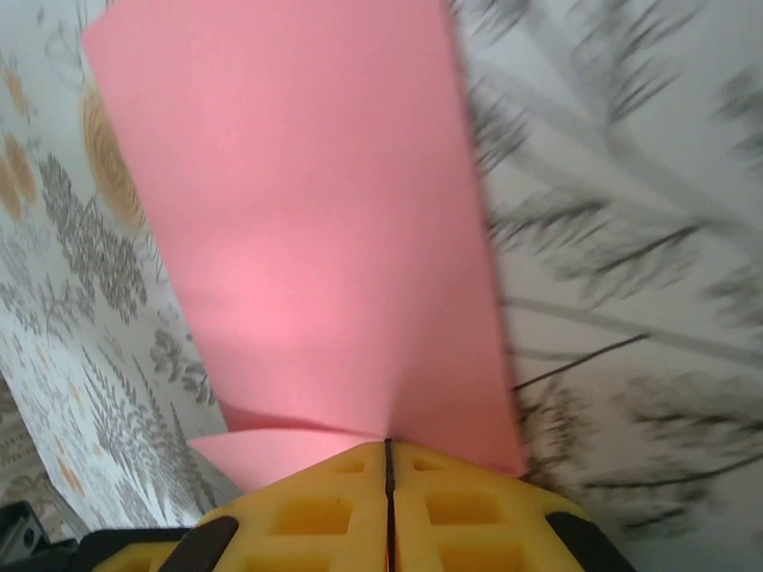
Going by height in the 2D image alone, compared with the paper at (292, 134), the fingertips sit lower.
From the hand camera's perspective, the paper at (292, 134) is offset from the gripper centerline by 6.1 cm up.
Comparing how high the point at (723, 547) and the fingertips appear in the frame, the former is lower.
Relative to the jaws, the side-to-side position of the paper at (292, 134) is 1.7 cm left.
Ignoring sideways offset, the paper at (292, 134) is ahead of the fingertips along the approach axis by 1.6 cm.
